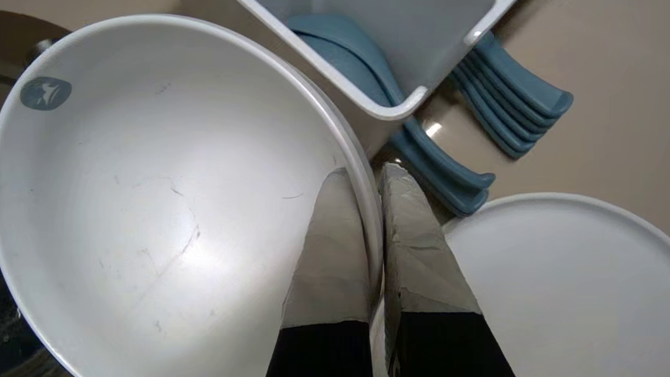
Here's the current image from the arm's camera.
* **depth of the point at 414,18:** 0.188 m
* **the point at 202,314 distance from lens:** 0.168 m
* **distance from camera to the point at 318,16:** 0.220 m
